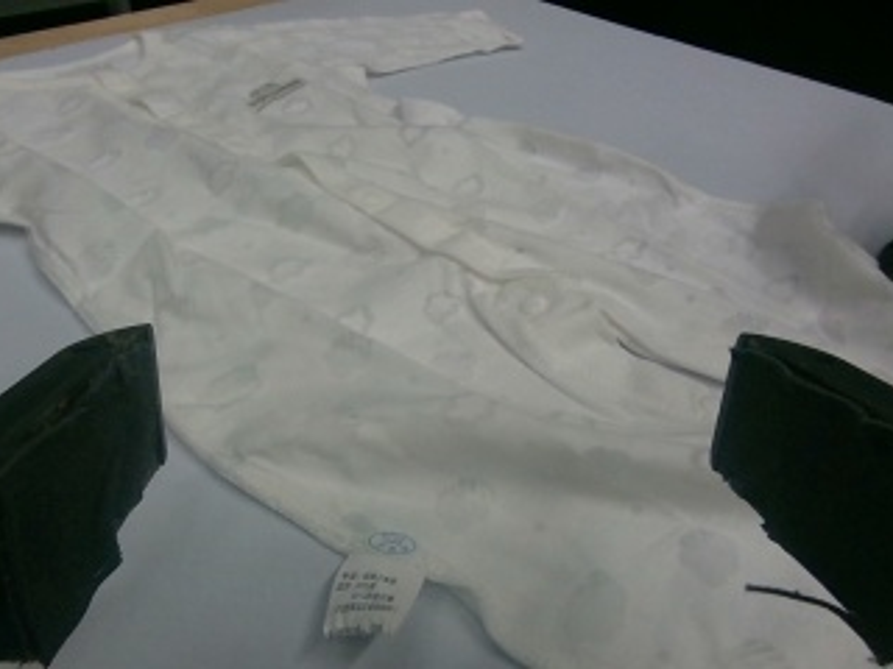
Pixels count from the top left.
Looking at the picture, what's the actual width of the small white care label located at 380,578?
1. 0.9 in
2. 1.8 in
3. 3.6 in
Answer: 1.
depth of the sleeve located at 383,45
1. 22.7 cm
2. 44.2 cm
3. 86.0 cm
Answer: 2.
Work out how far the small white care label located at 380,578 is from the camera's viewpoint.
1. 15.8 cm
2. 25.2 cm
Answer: 1.
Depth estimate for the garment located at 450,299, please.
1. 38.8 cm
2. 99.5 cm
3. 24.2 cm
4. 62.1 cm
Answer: 3.
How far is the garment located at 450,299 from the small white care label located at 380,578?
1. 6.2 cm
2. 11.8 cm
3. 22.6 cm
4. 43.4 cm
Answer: 2.
